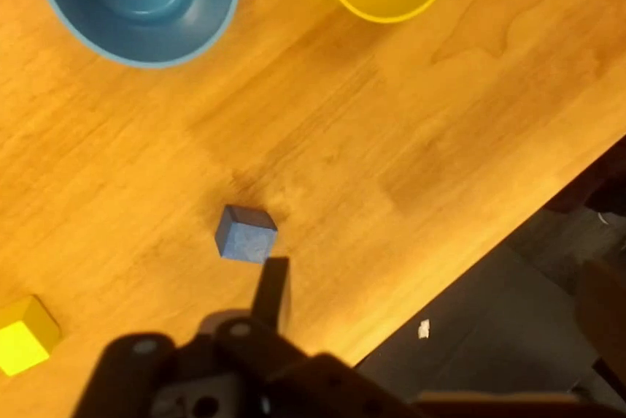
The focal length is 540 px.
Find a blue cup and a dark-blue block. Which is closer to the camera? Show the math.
Blue cup: at (142, 0), depth ≈ 29.6 cm
Dark-blue block: at (246, 234), depth ≈ 36.9 cm
Comparison: 29.6 < 36.9
Closer: blue cup
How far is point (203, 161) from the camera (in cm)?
36.9
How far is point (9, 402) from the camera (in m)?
0.40
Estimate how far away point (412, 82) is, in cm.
39.8
